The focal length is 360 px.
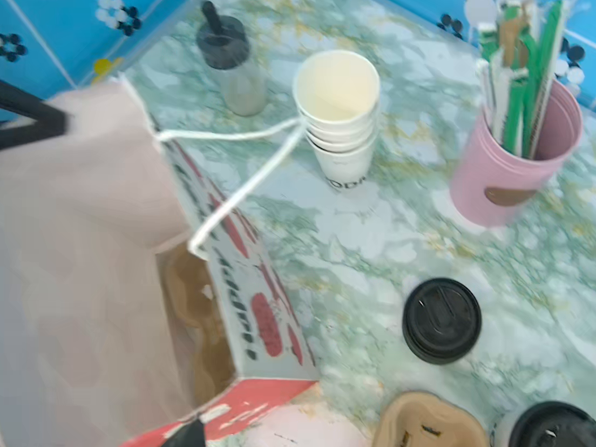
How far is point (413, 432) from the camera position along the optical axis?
357 millimetres

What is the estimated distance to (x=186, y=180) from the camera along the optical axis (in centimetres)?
26.2

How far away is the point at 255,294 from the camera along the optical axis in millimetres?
269

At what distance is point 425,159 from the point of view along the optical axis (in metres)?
0.50

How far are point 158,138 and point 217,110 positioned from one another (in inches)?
14.60

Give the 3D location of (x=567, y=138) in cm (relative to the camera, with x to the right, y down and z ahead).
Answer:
(28.6, -8.6, 33.7)

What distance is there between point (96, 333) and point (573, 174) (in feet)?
1.90

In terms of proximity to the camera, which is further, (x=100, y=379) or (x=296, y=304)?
(x=296, y=304)

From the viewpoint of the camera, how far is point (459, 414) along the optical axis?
31.7cm

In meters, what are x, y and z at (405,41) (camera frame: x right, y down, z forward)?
(0.180, -0.282, 0.583)

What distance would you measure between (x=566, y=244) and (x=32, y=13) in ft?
2.61

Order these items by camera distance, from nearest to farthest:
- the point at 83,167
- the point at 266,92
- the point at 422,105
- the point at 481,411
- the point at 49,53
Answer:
the point at 83,167 → the point at 481,411 → the point at 422,105 → the point at 266,92 → the point at 49,53

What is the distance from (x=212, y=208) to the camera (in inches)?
11.10

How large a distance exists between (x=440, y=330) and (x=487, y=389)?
99 millimetres

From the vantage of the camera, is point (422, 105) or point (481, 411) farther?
point (422, 105)

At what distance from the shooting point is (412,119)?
20.79 inches

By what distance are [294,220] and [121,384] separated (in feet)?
0.85

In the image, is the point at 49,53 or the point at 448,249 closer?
the point at 448,249

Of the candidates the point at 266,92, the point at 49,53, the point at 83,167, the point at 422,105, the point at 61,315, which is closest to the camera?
the point at 61,315

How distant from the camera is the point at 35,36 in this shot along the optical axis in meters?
0.63

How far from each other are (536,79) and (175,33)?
576 mm

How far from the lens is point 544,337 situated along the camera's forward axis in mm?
384

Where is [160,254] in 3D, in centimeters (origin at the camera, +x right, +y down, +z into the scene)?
(-15.6, 3.6, 47.7)
